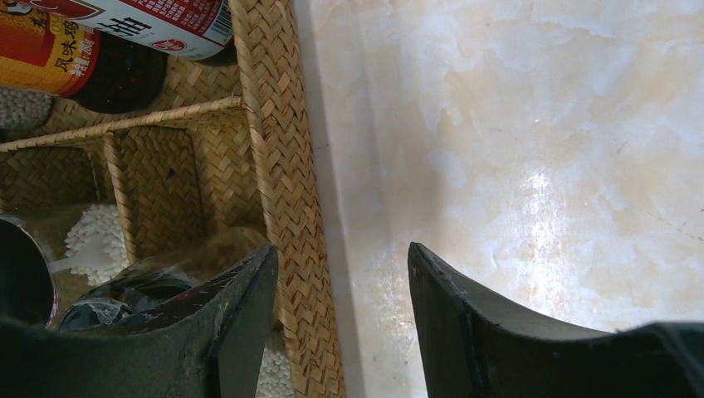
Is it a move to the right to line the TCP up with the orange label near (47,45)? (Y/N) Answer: N
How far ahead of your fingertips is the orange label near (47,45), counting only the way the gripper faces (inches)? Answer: 2.8
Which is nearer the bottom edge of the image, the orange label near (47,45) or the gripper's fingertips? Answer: the gripper's fingertips
